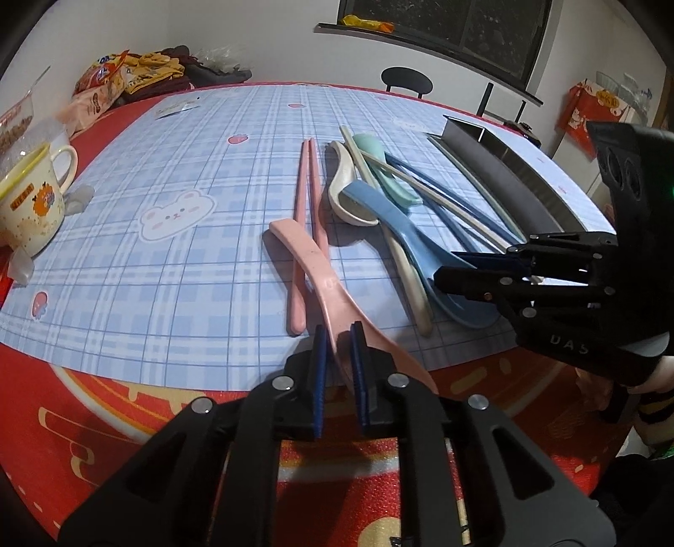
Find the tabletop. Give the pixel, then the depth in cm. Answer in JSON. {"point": [189, 261], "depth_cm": 15}
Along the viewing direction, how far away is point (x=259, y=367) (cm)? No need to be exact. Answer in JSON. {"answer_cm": 12}
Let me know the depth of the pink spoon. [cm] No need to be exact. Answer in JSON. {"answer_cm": 14}
